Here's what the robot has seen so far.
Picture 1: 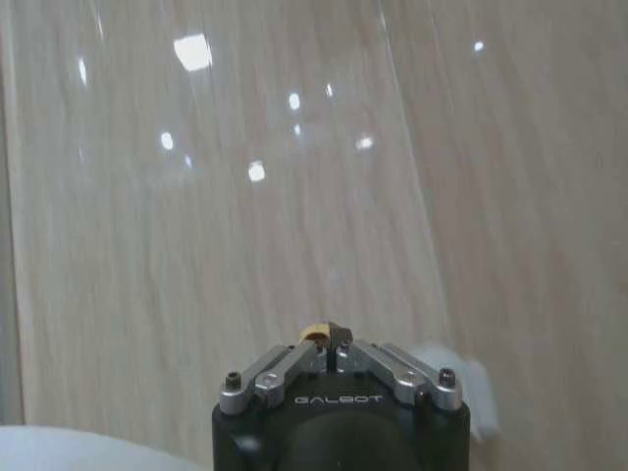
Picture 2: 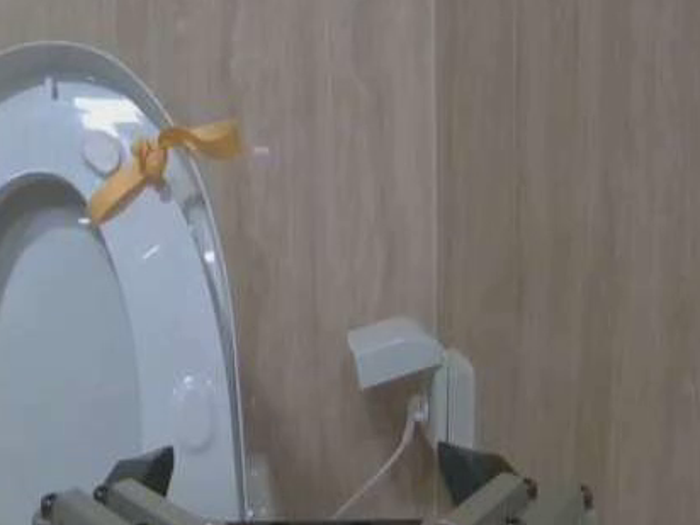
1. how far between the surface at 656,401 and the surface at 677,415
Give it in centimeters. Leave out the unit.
1.7
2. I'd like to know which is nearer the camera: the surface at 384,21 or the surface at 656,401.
surface at 656,401
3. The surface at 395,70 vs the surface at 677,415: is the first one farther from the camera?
Yes
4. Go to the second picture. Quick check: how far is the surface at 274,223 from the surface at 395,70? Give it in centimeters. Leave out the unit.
22.5
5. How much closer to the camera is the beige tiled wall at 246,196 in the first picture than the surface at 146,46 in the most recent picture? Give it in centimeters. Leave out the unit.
24.7
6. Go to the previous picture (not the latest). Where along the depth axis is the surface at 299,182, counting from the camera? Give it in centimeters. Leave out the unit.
46.3
